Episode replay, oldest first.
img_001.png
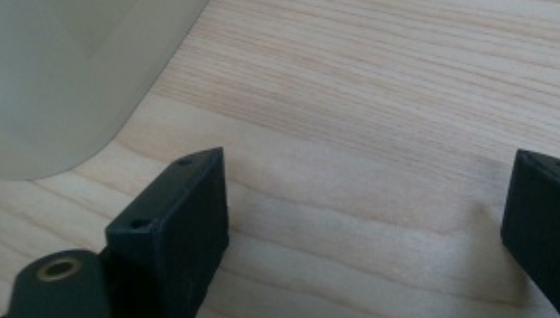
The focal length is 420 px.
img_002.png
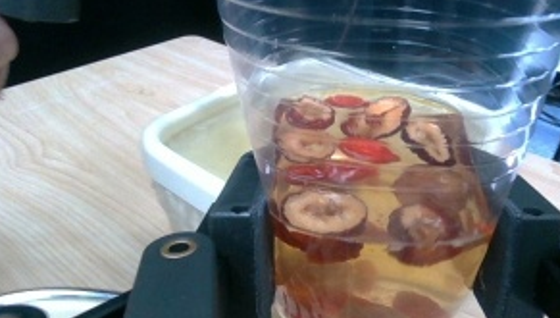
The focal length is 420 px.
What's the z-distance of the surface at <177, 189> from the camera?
0.20 m
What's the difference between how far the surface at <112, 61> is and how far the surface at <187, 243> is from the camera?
0.62 m
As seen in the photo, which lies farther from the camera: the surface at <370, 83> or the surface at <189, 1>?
The surface at <189, 1>
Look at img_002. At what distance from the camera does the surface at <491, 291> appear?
0.08 m
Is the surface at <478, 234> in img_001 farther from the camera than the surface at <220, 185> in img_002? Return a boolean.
False
